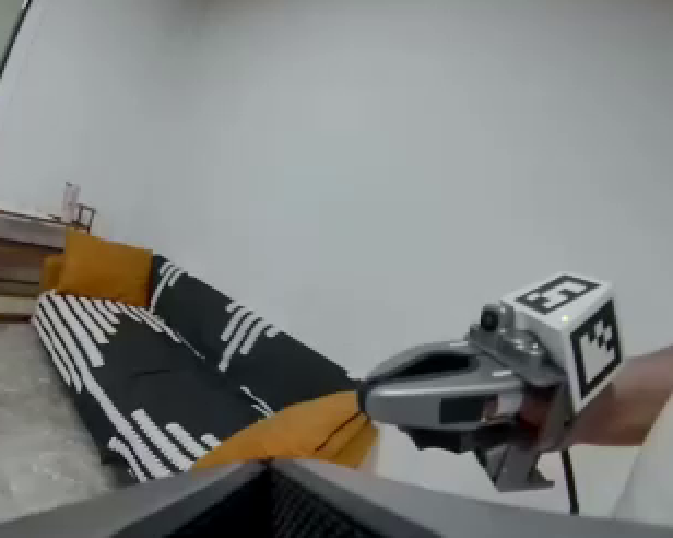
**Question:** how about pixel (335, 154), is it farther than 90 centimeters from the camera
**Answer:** Yes.

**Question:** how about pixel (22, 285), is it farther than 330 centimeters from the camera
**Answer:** No.

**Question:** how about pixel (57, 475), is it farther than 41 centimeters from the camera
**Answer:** Yes.

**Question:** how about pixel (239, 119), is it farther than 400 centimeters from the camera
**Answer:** No.

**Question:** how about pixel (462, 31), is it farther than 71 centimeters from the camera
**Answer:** Yes.

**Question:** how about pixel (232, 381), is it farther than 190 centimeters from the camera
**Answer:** No.

